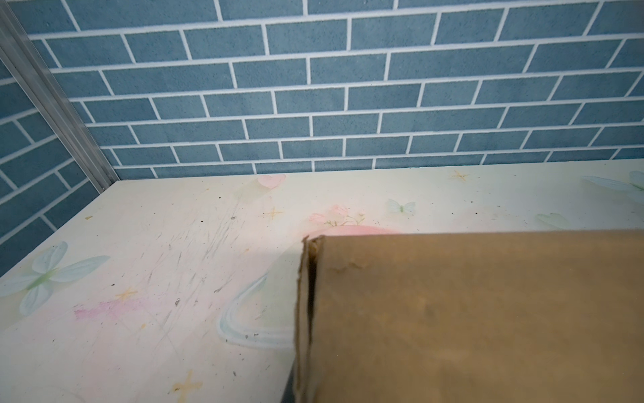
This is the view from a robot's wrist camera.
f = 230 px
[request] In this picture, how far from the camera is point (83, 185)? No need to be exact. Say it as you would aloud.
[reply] forty-five centimetres
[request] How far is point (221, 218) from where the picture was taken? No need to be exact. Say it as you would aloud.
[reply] thirty-five centimetres
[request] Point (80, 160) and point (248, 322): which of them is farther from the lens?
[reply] point (80, 160)
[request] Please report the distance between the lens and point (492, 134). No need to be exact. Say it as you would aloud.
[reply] forty-three centimetres
